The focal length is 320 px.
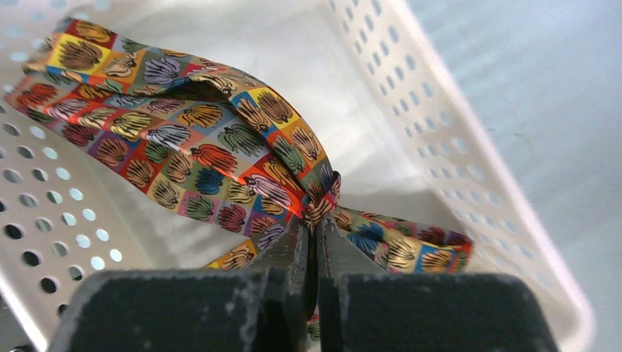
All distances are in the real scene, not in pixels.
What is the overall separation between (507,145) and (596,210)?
77 mm

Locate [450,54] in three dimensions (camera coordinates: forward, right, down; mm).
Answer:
(213, 93, -83)

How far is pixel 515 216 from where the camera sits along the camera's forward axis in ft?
0.453

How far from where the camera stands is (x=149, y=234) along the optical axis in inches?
8.38

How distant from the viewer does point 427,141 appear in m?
0.178

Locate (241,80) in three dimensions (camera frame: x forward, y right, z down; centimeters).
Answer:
(14.9, -3.4, -4.5)

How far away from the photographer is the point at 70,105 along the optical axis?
0.152 meters

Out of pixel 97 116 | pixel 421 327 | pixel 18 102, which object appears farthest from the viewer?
pixel 18 102

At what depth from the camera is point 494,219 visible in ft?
0.515

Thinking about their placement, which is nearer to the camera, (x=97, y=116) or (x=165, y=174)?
(x=97, y=116)

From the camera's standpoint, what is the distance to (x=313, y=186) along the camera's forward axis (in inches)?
5.30

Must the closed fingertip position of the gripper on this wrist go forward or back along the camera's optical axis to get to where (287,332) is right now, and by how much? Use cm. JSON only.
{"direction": "back", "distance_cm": 9.7}

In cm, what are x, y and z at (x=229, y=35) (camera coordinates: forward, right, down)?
(21.0, -5.6, -9.4)

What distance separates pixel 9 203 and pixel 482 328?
20.2 cm

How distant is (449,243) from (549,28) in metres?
0.162

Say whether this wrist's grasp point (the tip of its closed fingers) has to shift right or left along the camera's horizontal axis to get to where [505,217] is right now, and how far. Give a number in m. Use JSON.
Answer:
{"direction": "right", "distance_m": 0.090}

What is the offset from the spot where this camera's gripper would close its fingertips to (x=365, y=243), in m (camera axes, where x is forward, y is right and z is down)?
(0.046, 0.033, 0.023)

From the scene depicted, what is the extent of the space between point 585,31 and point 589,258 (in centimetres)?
15.6

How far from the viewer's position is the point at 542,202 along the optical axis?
0.707 ft

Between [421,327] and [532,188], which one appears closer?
[421,327]

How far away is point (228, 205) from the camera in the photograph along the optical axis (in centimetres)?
20.1

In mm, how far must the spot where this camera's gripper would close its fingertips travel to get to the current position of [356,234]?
58

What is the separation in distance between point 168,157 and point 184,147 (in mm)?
81

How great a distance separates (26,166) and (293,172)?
153mm

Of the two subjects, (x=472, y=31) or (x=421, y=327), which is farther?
(x=472, y=31)

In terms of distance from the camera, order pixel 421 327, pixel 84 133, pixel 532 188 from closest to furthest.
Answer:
pixel 421 327
pixel 84 133
pixel 532 188

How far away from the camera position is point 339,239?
0.103 metres
